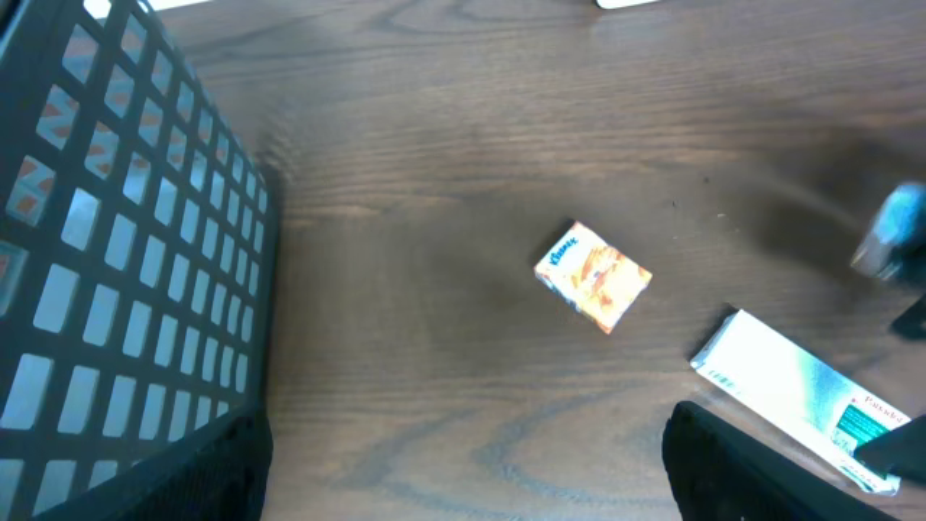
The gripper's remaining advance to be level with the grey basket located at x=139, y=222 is 15.1 cm.
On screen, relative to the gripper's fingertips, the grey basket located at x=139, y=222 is higher.
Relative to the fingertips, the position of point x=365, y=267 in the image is higher.
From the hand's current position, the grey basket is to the left.
